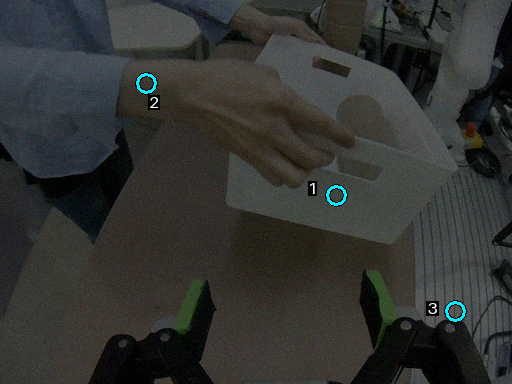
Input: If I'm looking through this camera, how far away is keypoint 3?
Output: ~536mm
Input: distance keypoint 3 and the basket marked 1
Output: ~514mm
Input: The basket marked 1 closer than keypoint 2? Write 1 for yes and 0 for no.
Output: 0
